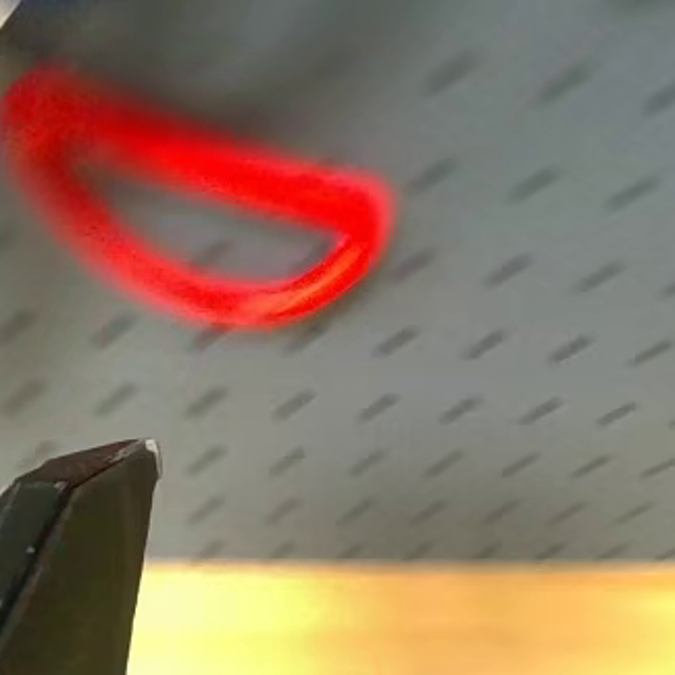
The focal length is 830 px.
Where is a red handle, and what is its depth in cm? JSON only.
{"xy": [57, 121], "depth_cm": 16.2}
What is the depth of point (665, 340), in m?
0.228
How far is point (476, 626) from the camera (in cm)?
29.4
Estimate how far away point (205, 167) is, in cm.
17.1
